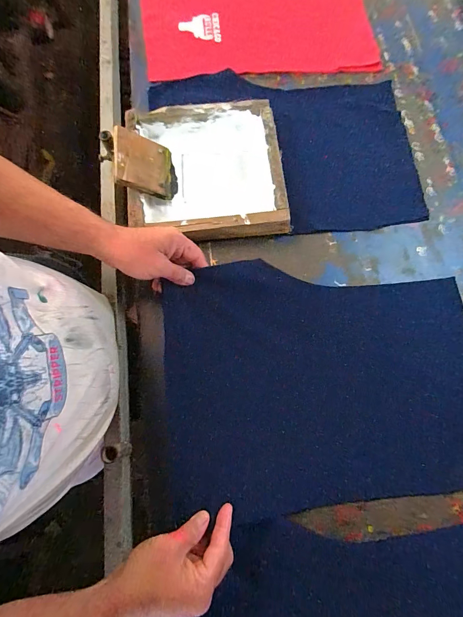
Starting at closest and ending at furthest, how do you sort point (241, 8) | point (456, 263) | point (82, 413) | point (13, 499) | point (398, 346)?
point (13, 499) → point (82, 413) → point (398, 346) → point (456, 263) → point (241, 8)

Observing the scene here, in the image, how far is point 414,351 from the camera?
49.2 cm

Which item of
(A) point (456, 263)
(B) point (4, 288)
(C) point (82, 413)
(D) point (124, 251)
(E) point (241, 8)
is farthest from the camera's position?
(E) point (241, 8)

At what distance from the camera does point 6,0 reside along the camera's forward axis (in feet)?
5.413

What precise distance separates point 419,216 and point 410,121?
0.689ft

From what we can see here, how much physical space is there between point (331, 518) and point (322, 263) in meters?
0.378

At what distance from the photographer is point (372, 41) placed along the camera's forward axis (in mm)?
670

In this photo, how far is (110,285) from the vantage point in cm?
54.1

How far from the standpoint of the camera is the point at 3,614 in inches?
12.75

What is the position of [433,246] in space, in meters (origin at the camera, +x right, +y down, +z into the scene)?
(0.350, -0.107, 0.552)

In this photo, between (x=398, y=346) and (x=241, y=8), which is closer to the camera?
(x=398, y=346)

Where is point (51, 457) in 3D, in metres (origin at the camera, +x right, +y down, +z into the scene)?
(-0.186, 0.154, 0.328)

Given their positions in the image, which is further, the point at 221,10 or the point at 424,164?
the point at 221,10

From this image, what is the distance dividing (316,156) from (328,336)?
13.52 inches

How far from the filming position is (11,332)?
0.297 metres

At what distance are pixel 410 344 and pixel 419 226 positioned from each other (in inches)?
8.57

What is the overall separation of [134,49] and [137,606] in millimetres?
903

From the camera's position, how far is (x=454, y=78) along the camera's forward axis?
66.1 centimetres

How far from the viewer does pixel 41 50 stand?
5.805ft

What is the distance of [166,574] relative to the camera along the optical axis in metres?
0.329

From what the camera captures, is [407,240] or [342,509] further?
[407,240]

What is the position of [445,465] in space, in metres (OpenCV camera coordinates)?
(0.300, 0.220, 0.446)

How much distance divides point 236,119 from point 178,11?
367 millimetres
